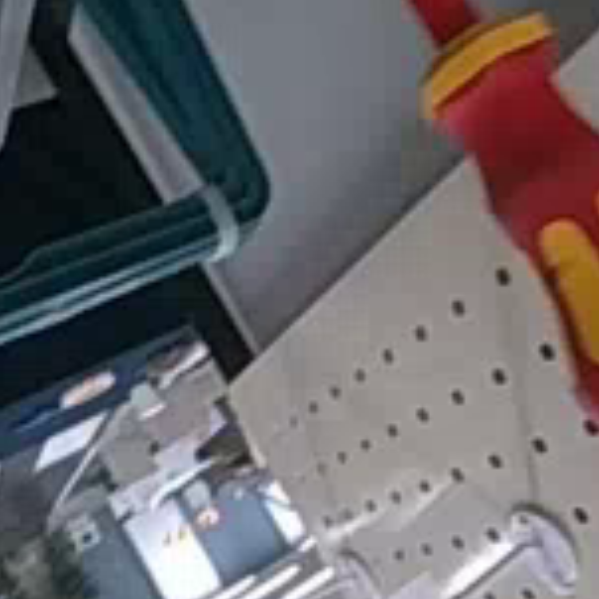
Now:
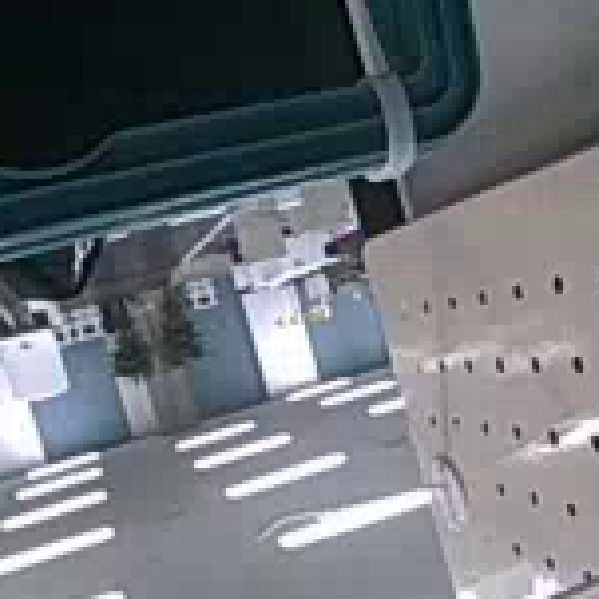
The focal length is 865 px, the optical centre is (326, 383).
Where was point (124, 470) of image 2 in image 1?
out of view
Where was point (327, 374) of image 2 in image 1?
[229, 579]
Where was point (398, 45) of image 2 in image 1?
[207, 163]
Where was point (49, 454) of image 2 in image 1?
out of view
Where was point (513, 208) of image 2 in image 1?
[337, 310]
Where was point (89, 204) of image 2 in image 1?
[27, 300]
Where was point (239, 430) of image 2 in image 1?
out of view
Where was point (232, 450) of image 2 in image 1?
out of view
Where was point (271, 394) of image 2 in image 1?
out of view
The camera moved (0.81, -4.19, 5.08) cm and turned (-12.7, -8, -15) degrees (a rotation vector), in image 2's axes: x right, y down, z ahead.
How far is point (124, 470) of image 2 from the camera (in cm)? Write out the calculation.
Match in image 1: out of view, so can't triangulate
Depth by eye ≈ 624.1 cm
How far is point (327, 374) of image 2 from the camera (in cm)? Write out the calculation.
Match in image 1: (229, 579)
Lens distortion: small
Without the rotation = (229, 579) rotated by (12.7, 8, 15) degrees = (329, 370)
Disparity in y = 370 - 374 = -4 px, too small to triangulate
Depth by eye ≈ 691.6 cm
